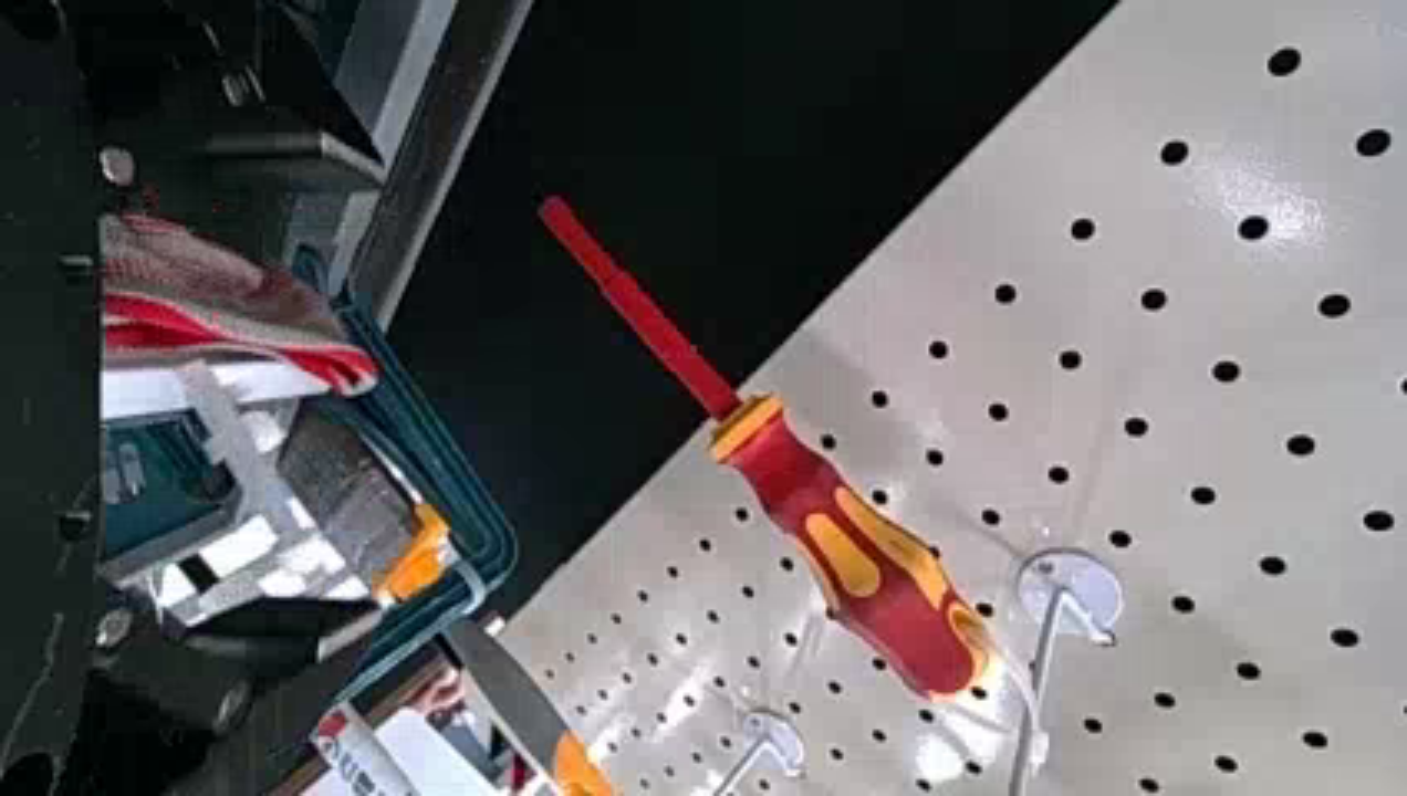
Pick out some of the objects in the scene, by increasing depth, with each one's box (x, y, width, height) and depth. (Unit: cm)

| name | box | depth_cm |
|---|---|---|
| orange handled tool | [541, 196, 451, 504] | 19.7 |
| white perforated pegboard | [504, 0, 903, 796] | 21.6 |
| white pegboard hook | [1009, 551, 113, 245] | 25.5 |

